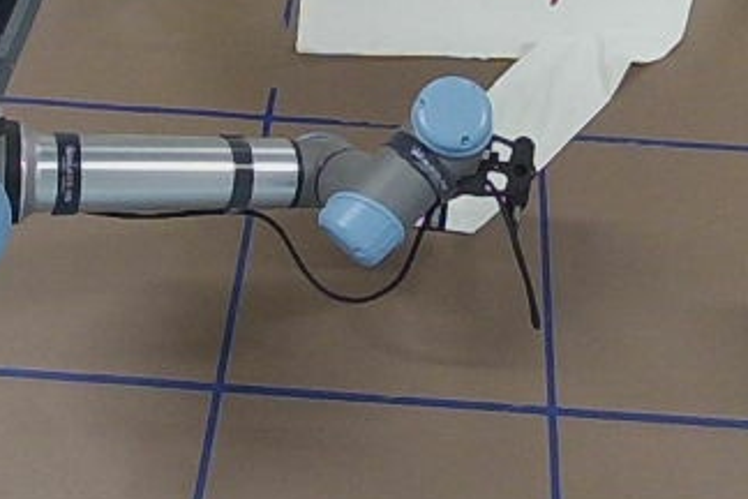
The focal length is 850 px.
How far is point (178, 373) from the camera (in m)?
1.03
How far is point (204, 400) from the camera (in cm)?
101.4
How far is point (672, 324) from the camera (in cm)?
107.4
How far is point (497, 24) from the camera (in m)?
1.36
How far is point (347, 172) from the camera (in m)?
0.83
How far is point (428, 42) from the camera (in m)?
1.34
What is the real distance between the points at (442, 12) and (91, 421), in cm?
79.0
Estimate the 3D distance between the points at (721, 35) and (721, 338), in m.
0.52
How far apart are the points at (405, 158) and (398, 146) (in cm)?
1.6
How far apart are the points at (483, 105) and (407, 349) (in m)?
0.39
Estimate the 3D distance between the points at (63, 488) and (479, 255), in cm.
56.8
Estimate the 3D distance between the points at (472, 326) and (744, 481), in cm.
34.9
